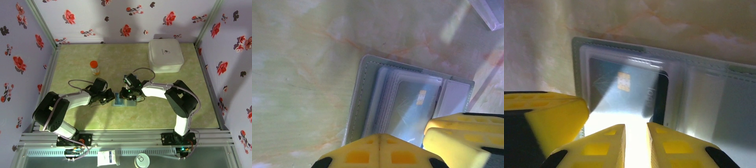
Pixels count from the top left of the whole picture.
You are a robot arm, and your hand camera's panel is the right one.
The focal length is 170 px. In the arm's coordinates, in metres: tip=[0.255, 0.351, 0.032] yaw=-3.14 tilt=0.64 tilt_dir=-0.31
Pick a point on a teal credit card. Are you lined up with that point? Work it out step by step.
Teal credit card: pixel (623, 87)
Spot straight below the gripper: (641, 125)
Error right in the picture ≈ -0.012 m
Error up in the picture ≈ 0.022 m
Picture right, in the arm's axes = (cos(yaw), sin(yaw)) = (cos(-3.14), sin(-3.14)) = (-1.000, -0.002)
Picture up, in the arm's axes = (-sin(yaw), cos(yaw)) = (0.002, -1.000)
Move = error right × picture right + error up × picture up = -0.012 × (-1.000, -0.002) + 0.022 × (0.002, -1.000) = (0.012, -0.022) m
Target = tip + move = (0.255, 0.351) + (0.012, -0.022) = (0.267, 0.329) m
Length of the move = √(0.012² + (-0.022)²) = 0.025 m
Lined up (within 0.02 m)? 0.025 ≥ 0.02, so no
